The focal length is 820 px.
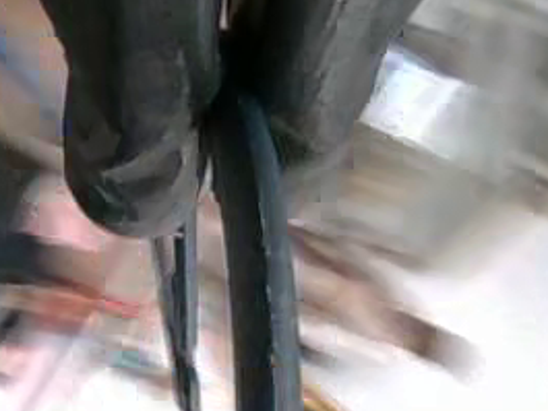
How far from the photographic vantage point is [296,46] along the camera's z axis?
0.232 ft

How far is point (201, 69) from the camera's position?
7.0 centimetres

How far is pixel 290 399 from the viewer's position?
0.224 ft

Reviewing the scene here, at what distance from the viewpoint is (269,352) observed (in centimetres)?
6.8

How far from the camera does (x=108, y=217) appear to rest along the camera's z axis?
0.09m

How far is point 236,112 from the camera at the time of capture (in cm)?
7.5
